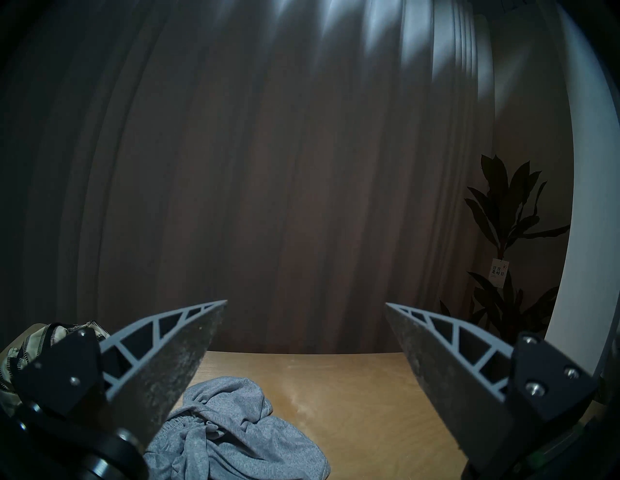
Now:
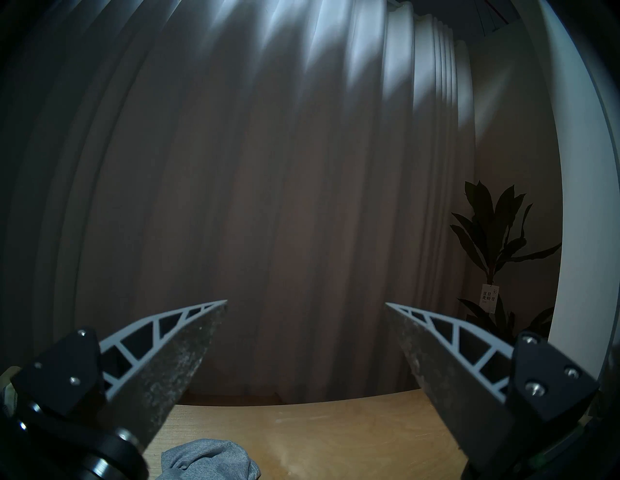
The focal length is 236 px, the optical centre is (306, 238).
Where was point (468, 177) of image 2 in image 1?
[485, 150]
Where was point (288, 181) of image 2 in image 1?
[302, 150]
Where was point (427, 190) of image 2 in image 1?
[443, 162]
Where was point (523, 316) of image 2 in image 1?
[530, 293]
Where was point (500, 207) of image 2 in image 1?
[515, 182]
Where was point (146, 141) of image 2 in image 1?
[164, 111]
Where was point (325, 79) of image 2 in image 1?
[341, 47]
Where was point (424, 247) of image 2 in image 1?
[436, 219]
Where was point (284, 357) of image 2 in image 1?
[296, 319]
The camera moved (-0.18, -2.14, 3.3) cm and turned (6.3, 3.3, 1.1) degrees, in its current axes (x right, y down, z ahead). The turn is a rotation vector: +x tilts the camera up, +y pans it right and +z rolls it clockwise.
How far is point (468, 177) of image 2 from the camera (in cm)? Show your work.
In image 1: (485, 150)
Lens distortion: too large to triangulate
Depth ≈ 137.3 cm
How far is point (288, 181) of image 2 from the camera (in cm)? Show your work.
In image 1: (302, 150)
Lens distortion: small
Without the rotation = (302, 150) rotated by (-6.3, -3.3, -1.1) degrees = (287, 179)
Parallax in y = 179 - 181 = -2 px, too small to triangulate
Depth ≈ 99.2 cm
